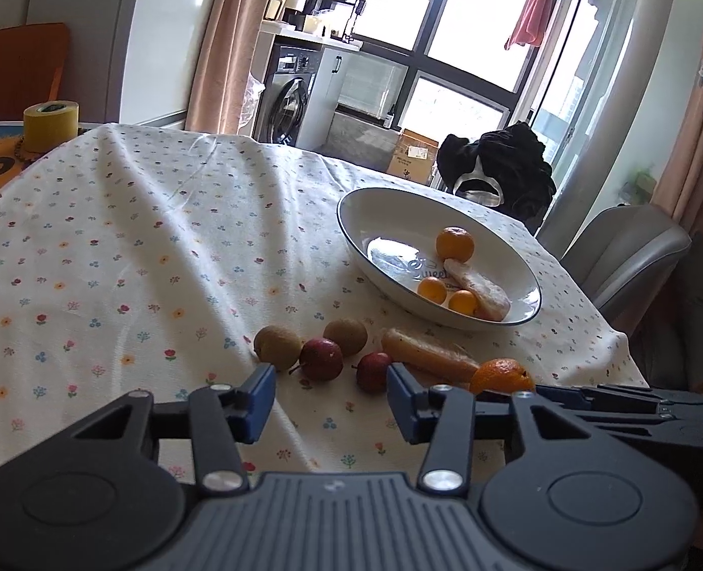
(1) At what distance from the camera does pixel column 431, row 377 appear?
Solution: about 23.8 cm
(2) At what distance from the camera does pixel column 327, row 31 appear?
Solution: about 182.6 cm
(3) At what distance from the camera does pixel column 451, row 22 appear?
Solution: about 220.7 cm
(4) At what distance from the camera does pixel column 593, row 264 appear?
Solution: about 113.1 cm
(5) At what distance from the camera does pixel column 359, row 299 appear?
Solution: about 29.4 cm
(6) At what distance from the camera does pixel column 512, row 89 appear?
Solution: about 237.4 cm
